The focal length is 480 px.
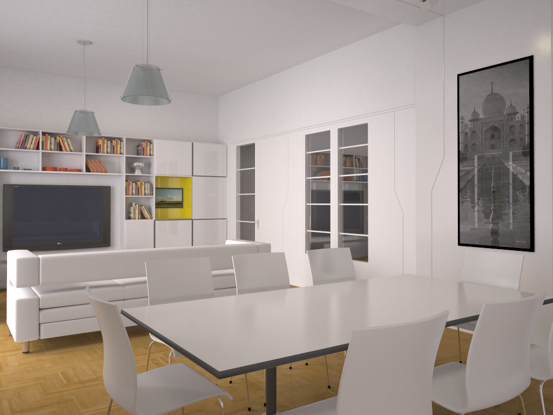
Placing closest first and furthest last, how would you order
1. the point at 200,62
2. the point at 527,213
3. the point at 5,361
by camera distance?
1. the point at 5,361
2. the point at 527,213
3. the point at 200,62

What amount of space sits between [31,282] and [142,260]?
993mm

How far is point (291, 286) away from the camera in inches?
297

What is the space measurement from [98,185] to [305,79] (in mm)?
4080

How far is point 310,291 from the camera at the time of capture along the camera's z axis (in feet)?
10.6

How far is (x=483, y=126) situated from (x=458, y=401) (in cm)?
332

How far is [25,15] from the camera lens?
220 inches

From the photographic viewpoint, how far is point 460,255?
4.95 meters

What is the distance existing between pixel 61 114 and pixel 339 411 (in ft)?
26.2

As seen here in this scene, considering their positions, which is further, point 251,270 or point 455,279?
point 455,279

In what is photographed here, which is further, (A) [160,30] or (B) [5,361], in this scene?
(A) [160,30]

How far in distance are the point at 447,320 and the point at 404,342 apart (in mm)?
951

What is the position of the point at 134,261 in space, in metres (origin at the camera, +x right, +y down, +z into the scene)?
(-1.38, 0.63, 4.66)

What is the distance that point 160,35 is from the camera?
6.26 meters

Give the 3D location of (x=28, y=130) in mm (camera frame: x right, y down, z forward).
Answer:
(-3953, -1066, 7627)

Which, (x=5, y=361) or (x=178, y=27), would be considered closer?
(x=5, y=361)

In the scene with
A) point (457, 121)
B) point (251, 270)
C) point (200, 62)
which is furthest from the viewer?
point (200, 62)

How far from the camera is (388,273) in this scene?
5.99 meters

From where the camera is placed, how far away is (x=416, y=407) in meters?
1.75

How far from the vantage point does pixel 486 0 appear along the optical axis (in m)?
4.72

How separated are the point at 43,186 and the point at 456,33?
21.6 feet

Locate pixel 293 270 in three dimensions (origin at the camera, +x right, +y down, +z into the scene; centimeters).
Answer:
(27, 117, 766)

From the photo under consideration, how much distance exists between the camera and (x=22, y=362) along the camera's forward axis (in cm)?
397
